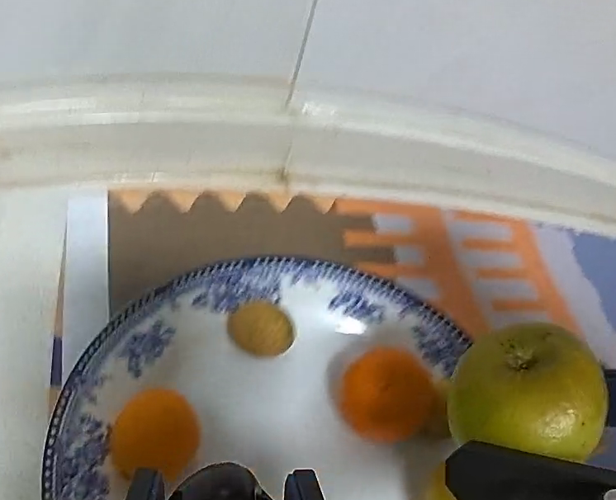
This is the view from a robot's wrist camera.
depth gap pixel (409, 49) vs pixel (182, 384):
9cm
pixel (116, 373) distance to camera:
19cm
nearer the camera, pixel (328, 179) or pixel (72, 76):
pixel (72, 76)
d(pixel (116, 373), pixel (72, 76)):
17cm
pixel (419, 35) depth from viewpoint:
29cm
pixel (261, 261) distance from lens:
25cm
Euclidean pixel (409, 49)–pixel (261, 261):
16cm
